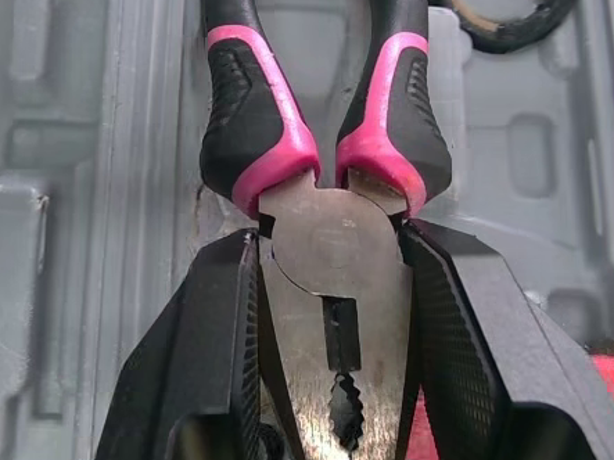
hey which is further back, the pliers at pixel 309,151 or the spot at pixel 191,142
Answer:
the spot at pixel 191,142
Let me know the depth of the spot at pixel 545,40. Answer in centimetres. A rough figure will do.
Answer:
approx. 16 cm
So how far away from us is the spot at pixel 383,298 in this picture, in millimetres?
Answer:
approx. 87 mm
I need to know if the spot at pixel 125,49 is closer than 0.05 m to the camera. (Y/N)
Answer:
N
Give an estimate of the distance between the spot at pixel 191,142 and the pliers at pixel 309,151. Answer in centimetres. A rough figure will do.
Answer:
approx. 5 cm
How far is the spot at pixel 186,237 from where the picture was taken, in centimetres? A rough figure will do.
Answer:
approx. 13 cm
